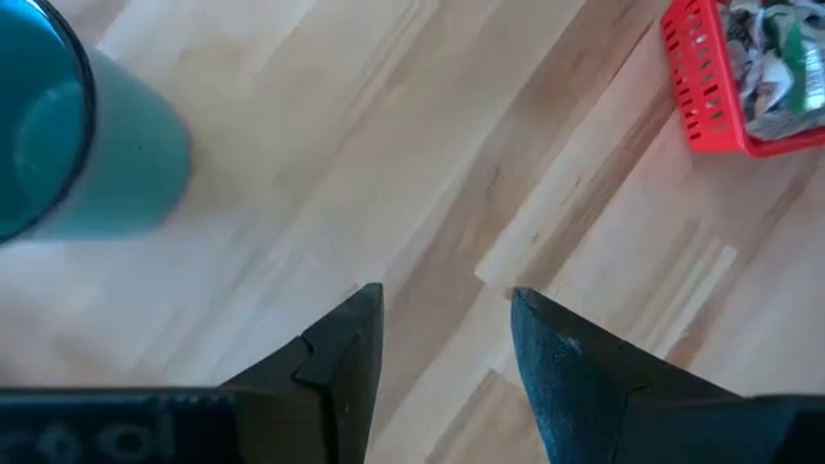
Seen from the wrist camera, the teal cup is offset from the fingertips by 13.3 centimeters left.
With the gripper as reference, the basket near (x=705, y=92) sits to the right.
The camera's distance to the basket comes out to 23.3 centimeters.
